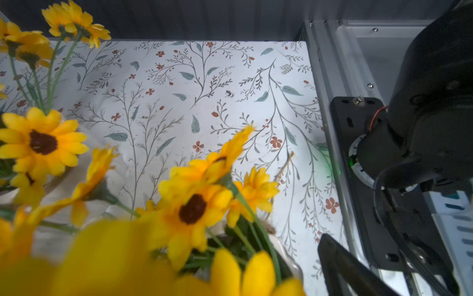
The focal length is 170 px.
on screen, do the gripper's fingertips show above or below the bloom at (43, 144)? In the photo, the gripper's fingertips are below the bloom at (43, 144).
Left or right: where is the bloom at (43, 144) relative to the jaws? Left, I think.
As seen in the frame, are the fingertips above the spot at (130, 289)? Yes.
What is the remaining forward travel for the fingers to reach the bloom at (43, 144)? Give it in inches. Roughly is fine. Roughly 1in.
